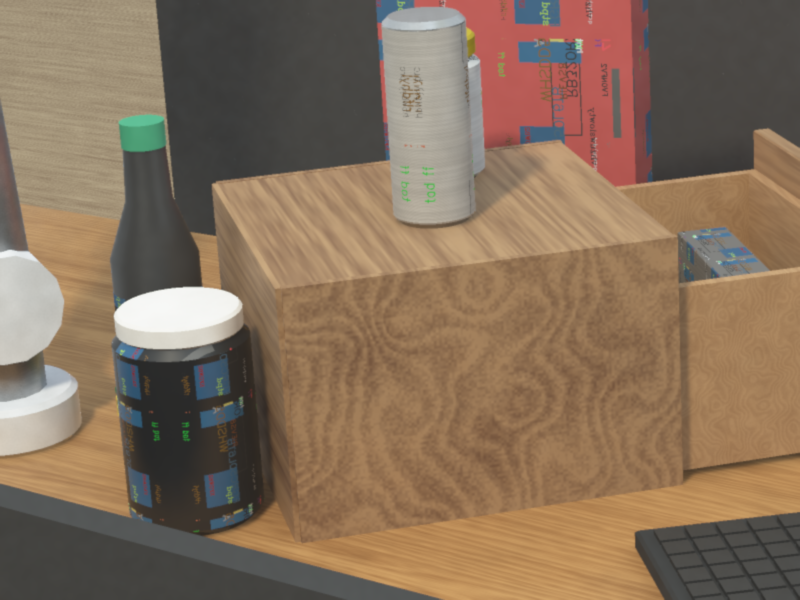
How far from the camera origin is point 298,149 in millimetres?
2320

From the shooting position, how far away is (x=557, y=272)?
1.437 metres

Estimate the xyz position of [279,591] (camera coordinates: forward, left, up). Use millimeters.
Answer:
(1020, 52, -127)

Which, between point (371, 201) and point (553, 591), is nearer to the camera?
point (553, 591)

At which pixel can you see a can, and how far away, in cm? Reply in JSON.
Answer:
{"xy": [429, 116], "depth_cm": 146.8}

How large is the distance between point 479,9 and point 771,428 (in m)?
0.398

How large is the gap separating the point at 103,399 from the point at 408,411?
34.6 cm

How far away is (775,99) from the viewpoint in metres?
1.991

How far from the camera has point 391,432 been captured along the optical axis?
1.445 metres

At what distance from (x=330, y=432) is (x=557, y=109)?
39.3 centimetres

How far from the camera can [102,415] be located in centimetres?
167.9

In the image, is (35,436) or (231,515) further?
(35,436)

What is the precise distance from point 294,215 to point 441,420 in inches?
7.31

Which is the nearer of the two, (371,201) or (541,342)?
(541,342)

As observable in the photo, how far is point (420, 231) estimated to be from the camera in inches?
58.76

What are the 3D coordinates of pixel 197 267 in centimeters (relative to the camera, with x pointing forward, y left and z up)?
(156.8, 13.5, 2.2)

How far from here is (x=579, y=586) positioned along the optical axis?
1.374 m

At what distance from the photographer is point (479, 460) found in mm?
1464
